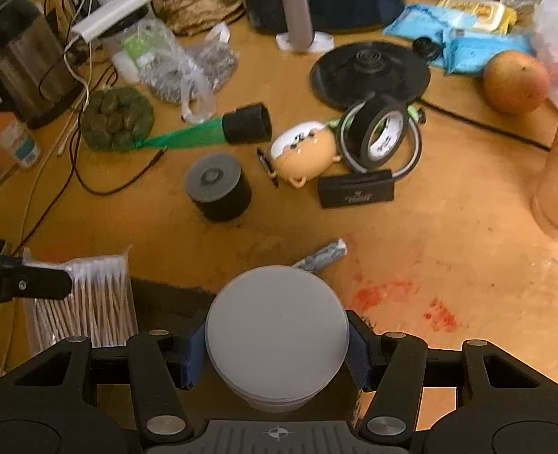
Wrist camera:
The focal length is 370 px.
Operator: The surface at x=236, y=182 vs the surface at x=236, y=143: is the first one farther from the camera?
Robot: No
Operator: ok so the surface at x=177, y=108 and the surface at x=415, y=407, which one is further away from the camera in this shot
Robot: It's the surface at x=177, y=108.
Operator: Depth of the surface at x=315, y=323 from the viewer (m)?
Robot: About 0.112 m from the camera.
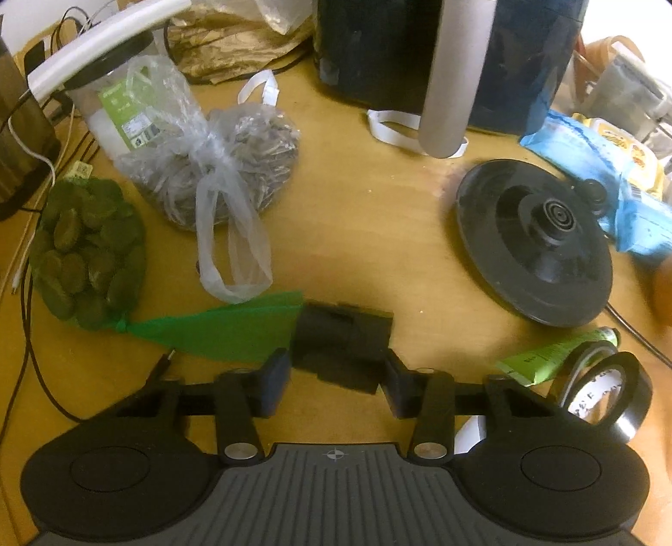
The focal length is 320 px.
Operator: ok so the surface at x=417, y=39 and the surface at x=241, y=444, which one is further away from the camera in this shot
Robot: It's the surface at x=417, y=39.
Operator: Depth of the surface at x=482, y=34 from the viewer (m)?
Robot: About 0.122 m from the camera.
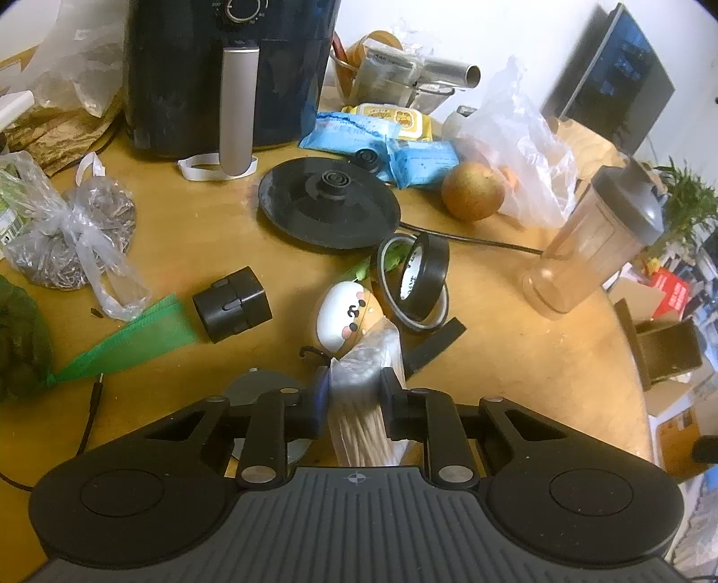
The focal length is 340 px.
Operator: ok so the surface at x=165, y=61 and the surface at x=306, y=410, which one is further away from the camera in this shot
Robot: It's the surface at x=165, y=61.
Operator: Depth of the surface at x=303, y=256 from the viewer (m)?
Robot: About 0.263 m from the camera.
